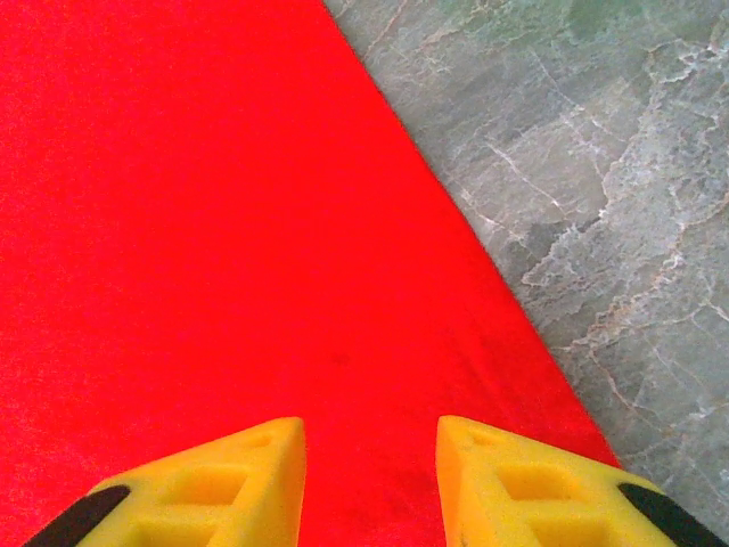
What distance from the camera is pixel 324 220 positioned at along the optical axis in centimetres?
14.4

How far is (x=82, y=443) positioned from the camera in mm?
186

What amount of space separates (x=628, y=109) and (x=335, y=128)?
0.083 m

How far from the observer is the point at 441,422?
0.088 meters

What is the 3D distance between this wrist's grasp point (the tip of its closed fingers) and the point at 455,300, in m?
0.050

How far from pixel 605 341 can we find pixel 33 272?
0.230 metres

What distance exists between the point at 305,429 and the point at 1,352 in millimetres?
165

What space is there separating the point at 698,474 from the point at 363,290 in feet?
0.323

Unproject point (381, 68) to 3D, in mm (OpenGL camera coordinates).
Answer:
(4, 63, -138)

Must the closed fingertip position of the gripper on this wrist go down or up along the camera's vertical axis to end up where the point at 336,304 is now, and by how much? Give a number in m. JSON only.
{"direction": "up", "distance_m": 0.024}

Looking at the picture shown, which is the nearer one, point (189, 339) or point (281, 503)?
point (281, 503)

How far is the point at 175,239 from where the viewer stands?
0.168m

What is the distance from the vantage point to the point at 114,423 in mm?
180

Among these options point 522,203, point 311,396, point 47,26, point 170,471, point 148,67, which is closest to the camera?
point 170,471

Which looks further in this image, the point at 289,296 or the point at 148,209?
the point at 148,209

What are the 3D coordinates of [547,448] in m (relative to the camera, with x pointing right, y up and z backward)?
(0.030, -0.030, -0.074)

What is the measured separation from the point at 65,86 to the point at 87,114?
1.9 centimetres

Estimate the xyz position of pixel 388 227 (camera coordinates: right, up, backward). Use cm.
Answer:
(0.6, 1.3, -13.6)

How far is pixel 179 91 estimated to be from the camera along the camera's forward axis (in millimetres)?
167

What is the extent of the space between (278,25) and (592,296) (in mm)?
131

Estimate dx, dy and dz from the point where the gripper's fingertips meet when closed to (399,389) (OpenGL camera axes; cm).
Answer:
(0.9, -0.1, -4.2)

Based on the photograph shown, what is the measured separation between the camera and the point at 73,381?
0.620ft

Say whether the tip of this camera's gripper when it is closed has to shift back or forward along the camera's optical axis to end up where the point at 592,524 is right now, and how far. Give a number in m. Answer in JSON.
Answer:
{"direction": "back", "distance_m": 0.036}

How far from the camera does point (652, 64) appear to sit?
111mm

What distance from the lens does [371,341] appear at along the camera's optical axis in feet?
0.454

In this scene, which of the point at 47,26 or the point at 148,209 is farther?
the point at 47,26

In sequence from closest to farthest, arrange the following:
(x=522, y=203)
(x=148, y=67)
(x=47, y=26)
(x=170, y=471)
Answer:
(x=170, y=471)
(x=522, y=203)
(x=148, y=67)
(x=47, y=26)
